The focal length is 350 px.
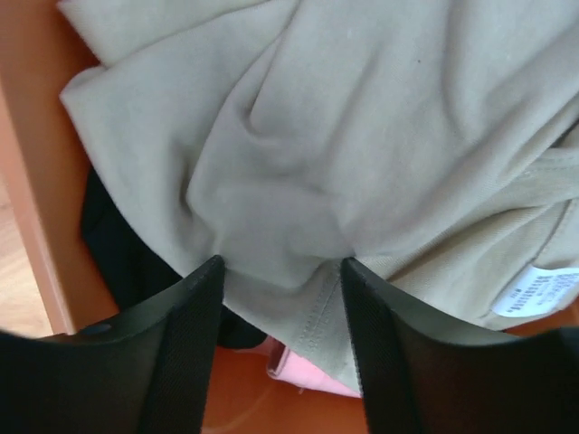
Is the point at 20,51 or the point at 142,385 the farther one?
the point at 20,51

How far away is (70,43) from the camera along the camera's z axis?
0.404 feet

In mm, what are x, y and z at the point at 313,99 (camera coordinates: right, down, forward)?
(10, -41, 123)

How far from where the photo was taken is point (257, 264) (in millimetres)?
145

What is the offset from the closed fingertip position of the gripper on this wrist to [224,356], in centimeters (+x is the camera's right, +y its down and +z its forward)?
(-3.7, 6.8, 7.0)

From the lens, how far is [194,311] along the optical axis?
0.326 feet

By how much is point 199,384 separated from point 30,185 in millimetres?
79

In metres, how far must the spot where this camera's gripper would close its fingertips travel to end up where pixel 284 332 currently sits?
0.032

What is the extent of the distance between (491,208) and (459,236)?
1.6 centimetres

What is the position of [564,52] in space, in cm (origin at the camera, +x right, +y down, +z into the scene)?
(8.4, -4.9, 10.4)

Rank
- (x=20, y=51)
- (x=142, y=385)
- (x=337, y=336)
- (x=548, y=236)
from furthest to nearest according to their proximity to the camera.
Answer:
(x=337, y=336)
(x=548, y=236)
(x=20, y=51)
(x=142, y=385)

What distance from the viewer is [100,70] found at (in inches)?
4.61

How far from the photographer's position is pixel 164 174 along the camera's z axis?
12.6 centimetres

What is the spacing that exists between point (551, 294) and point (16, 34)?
8.22 inches

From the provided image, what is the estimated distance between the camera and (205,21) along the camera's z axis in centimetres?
12.1

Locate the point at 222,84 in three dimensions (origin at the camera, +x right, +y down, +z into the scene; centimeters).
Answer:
(-2.3, -4.7, 12.5)

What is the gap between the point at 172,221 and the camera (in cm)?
13.2

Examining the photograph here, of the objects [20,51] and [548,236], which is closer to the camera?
[20,51]

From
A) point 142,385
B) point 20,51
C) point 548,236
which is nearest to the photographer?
point 142,385

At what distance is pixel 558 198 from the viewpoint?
0.115 metres

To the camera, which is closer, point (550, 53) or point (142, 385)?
point (142, 385)

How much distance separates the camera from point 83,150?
12.8 cm

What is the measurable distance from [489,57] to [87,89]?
12.9cm

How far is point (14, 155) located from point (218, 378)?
6.49 inches

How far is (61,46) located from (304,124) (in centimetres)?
8.8

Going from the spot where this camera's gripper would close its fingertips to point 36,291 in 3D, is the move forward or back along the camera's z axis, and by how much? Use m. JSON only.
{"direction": "forward", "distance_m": 0.132}

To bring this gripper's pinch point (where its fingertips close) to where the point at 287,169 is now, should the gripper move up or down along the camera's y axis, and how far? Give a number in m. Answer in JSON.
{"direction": "up", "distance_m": 0.038}
